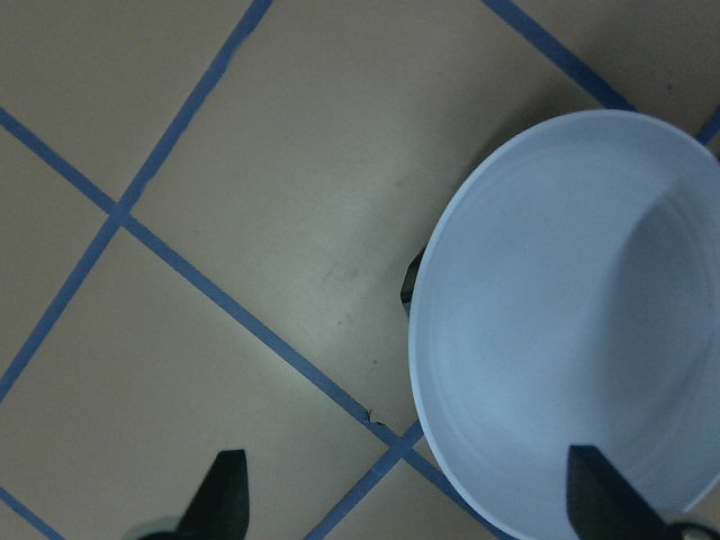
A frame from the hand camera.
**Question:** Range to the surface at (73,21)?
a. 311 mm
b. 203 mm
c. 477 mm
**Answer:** a

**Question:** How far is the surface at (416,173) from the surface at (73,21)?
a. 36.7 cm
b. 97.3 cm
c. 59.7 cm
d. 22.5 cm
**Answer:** d

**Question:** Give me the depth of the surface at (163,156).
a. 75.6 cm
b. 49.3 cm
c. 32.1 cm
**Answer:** c

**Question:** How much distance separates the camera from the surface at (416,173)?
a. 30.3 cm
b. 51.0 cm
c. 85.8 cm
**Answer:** a

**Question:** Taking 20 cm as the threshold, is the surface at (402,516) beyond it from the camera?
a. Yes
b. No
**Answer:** a

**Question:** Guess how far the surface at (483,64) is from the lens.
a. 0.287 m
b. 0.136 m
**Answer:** a

